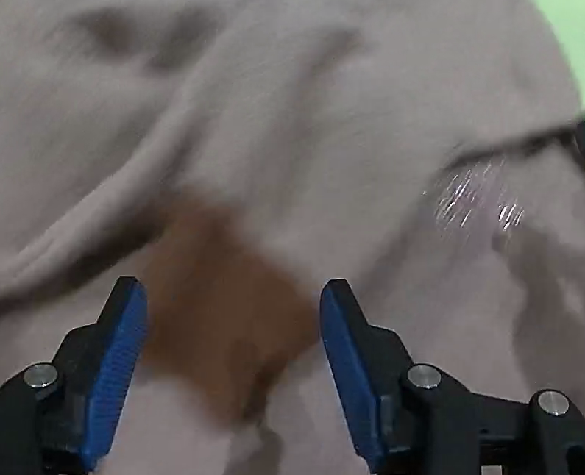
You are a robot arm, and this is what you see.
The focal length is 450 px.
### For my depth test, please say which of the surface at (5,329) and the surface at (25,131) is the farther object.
surface at (25,131)

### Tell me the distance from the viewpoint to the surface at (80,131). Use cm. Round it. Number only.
20

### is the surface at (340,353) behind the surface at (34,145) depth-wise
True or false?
False

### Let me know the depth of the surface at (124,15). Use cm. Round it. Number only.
22

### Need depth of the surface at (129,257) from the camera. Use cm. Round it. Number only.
18

